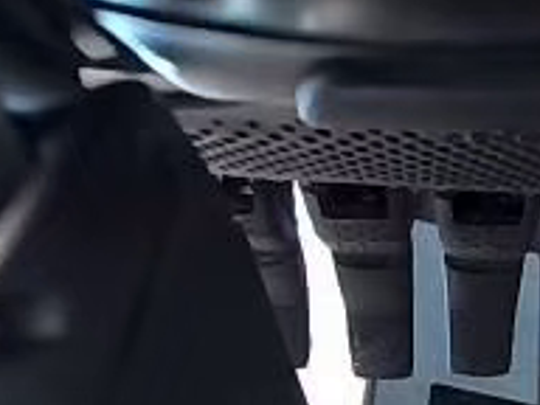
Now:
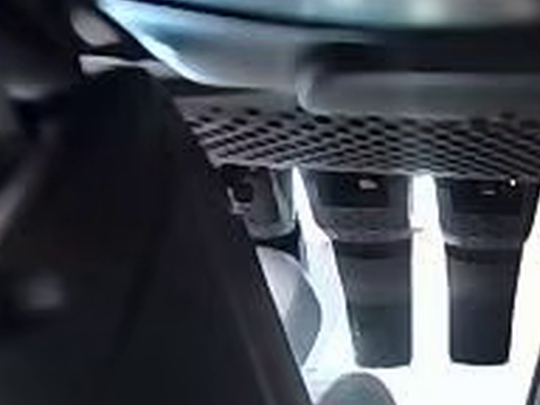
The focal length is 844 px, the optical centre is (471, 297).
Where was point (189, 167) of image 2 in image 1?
on the gripper
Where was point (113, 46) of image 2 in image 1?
on the gripper
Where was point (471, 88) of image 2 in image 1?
on the gripper
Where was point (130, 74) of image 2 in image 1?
on the gripper
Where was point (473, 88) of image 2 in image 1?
on the gripper
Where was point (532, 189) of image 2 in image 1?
on the gripper
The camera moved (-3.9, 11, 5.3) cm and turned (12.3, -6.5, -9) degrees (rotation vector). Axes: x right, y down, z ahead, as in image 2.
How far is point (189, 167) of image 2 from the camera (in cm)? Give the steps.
In image 1: it moves with the camera, so can't triangulate
Estimated depth ≈ 6.2 cm
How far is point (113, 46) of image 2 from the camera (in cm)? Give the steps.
In image 1: it moves with the camera, so can't triangulate
Estimated depth ≈ 5.6 cm
